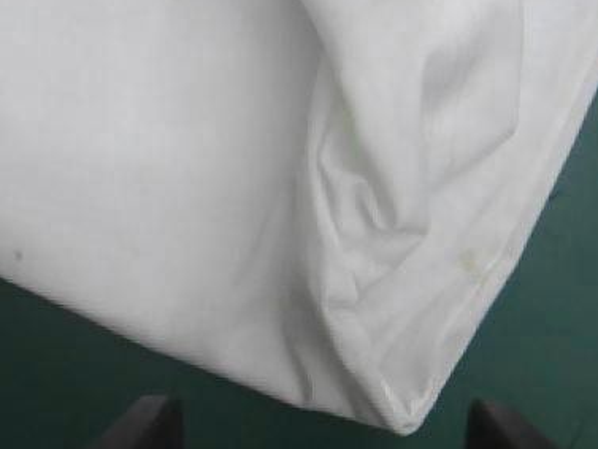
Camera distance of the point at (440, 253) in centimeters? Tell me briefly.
That's 20.6 centimetres.
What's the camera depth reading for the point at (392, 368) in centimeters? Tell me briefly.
Roughly 20.7 centimetres.
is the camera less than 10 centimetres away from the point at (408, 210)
Nope.
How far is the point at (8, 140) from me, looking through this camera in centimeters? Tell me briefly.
20.5 centimetres or so.
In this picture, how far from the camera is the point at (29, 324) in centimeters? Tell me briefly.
21.2 centimetres.
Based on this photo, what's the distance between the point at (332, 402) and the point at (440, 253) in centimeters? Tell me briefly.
Approximately 4.9 centimetres.
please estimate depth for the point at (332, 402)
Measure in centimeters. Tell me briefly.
The depth is 20.9 centimetres.
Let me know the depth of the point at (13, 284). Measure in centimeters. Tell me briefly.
Around 21.2 centimetres.
